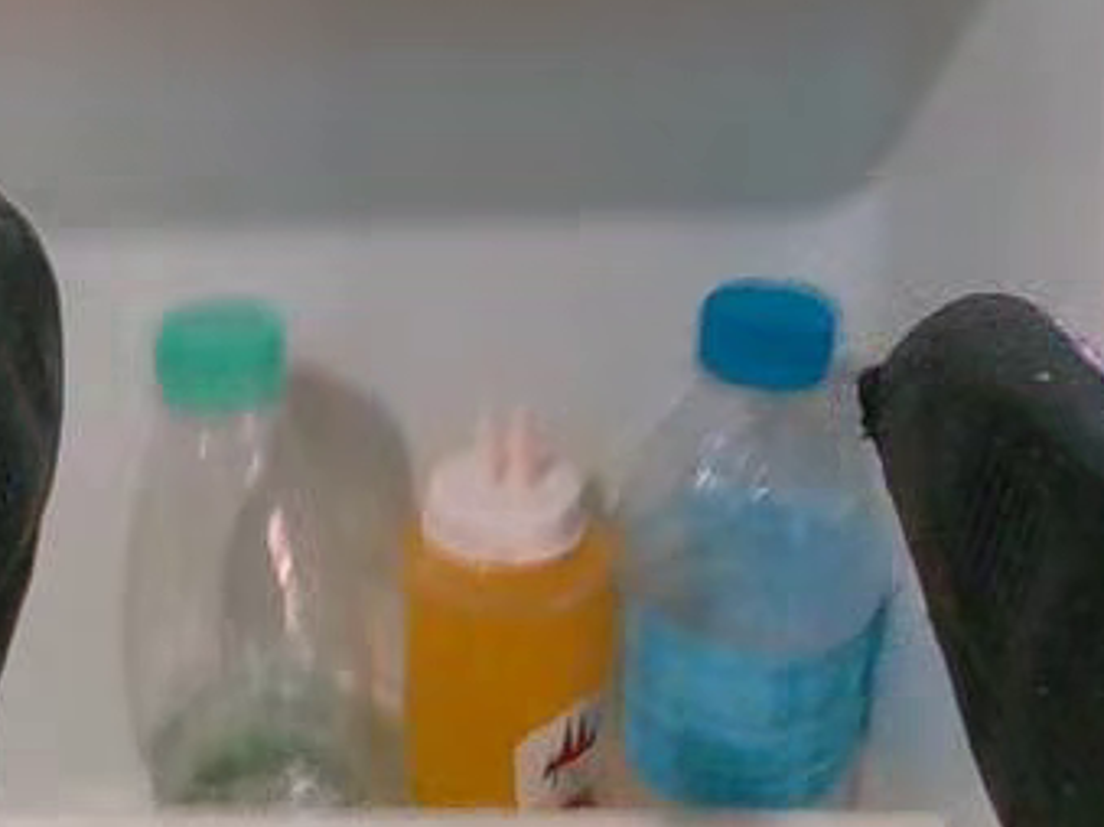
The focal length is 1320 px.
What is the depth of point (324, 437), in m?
0.306
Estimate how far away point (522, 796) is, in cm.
28.8
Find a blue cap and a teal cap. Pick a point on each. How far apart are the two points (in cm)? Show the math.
Blue cap: at (766, 333), depth ≈ 25.4 cm
Teal cap: at (216, 346), depth ≈ 28.5 cm
Gap in the image plane ≈ 11.0 cm
Depth gap = 28.5 − 25.4 = 3.1 cm
Distance = √(gap in the image plane² + depth gap²) = √(11.0² + 3.1²) = 11.4 cm
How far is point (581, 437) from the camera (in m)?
0.305
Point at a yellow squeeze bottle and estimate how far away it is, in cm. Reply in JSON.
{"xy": [512, 610], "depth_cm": 28.1}
